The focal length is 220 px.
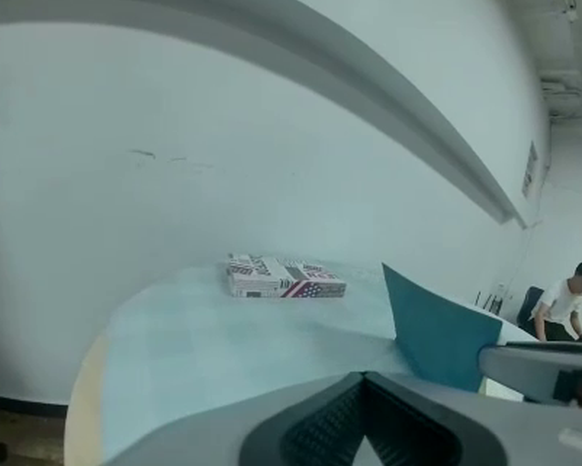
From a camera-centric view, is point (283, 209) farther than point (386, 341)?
Yes

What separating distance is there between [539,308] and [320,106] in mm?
2185

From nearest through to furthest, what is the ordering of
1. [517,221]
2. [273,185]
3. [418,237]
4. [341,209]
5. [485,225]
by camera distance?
[273,185], [341,209], [418,237], [485,225], [517,221]

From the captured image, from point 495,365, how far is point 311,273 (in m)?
0.433

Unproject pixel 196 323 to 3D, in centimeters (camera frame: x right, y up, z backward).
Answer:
(-13.8, -12.1, -29.5)

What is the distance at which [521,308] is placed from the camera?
4.201ft

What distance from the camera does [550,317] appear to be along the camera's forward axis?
0.891 meters

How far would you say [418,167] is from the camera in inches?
38.53

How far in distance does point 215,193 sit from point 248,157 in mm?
151

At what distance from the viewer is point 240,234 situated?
741 mm

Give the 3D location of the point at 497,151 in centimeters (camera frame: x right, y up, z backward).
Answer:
(126.5, 60.0, -99.5)

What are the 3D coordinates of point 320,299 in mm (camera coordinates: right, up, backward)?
(59, -143, -452)

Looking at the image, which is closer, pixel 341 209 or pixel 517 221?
pixel 341 209

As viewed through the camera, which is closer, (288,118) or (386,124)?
(288,118)

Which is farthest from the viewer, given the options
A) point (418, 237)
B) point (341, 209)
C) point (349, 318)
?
point (418, 237)

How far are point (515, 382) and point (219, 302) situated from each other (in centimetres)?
39.9

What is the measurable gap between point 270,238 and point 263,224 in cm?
5.7

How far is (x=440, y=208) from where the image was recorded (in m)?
1.109

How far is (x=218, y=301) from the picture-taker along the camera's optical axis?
0.373 metres

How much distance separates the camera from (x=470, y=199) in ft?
4.035

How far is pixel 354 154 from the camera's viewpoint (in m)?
0.838

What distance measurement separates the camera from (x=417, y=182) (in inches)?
39.10

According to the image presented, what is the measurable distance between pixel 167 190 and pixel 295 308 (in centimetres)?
51.8
